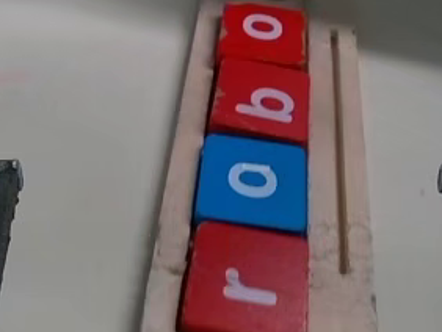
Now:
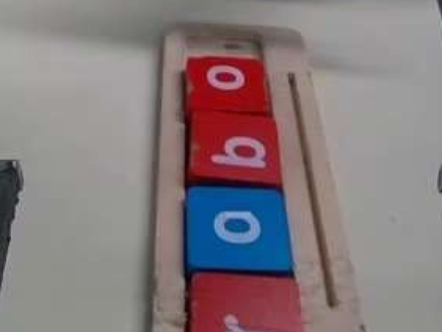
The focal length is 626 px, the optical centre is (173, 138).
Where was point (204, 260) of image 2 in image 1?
[213, 210]
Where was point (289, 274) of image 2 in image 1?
[301, 235]
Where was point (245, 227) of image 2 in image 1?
[261, 181]
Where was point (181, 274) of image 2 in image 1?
[186, 222]
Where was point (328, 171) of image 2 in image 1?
[359, 134]
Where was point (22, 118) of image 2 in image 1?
[47, 50]
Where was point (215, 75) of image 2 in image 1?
[252, 24]
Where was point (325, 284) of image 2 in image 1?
[339, 249]
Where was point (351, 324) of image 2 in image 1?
[362, 294]
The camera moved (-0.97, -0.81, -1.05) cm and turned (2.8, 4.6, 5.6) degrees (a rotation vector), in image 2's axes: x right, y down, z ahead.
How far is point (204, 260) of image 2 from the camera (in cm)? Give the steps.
Same point in image 1: (213, 210)
Lens distortion: small
Corrected for the turn = (213, 210) rotated by (-2.8, -4.6, -5.6) degrees = (171, 239)
Disparity in x = 171 - 204 = -33 px
Pixels from centre = 171 - 173 = -2 px
Depth = (focal length × move right - pixels from centre × move ahead) / disparity = (626 × (-0.97) - (-2) × (-1.05)) / (-33) = (-607.22 - 2.1) / (-33) = -609.32 / (-33) = 18.5 cm
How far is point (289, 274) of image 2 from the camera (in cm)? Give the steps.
Same point in image 1: (301, 235)
Lens distortion: small
Corrected for the turn = (301, 235) rotated by (-2.8, -4.6, -5.6) degrees = (261, 255)
Disparity in x = 261 - 289 = -28 px
Pixels from centre = 261 - 173 = 88 px
Depth = (focal length × move right - pixels from centre × move ahead) / disparity = (626 × (-0.97) - 88 × (-1.05)) / (-28) = (-607.22 - (-92.4)) / (-28) = -514.82 / (-28) = 18.4 cm
